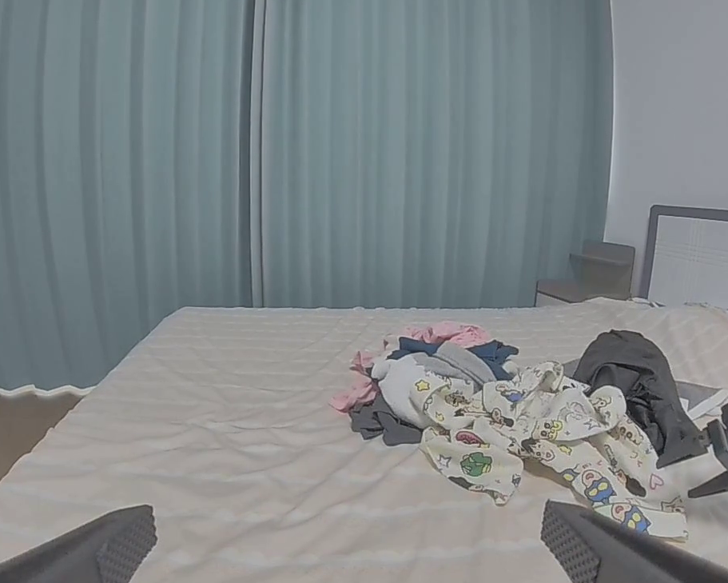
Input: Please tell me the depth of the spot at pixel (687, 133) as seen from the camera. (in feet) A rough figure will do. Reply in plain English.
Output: The depth is 5 feet.
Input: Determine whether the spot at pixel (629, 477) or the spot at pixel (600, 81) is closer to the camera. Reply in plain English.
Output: Closer: the spot at pixel (629, 477)
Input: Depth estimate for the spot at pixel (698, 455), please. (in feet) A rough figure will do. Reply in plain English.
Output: I'd say 2 feet.
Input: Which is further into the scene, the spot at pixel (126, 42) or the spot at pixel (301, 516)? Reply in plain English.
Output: The spot at pixel (126, 42), it's more distant.
